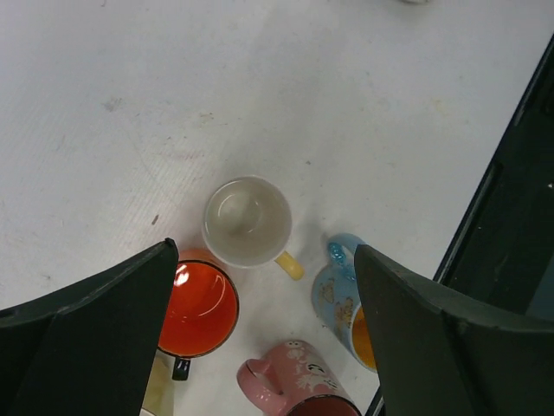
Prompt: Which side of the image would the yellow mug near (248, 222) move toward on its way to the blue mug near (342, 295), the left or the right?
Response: right

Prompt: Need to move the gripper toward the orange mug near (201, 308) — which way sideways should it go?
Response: left

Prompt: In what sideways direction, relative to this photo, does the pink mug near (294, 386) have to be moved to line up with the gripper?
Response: left

